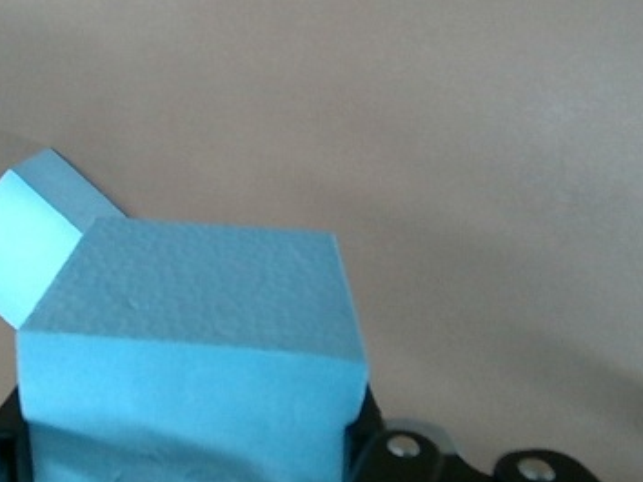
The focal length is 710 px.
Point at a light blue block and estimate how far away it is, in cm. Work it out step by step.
Pixel: (193, 375)
Edge pixels: (20, 393), (362, 393)
Size in pixels = 362 - 20 = 342 px
True size ≈ 5.8 cm
Distance from the camera = focal length · true size / size in pixels = 710 · 5.8 / 342 = 12.0 cm
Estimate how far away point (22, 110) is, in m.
0.383
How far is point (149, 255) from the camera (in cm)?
14.7
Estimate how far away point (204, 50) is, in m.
0.373
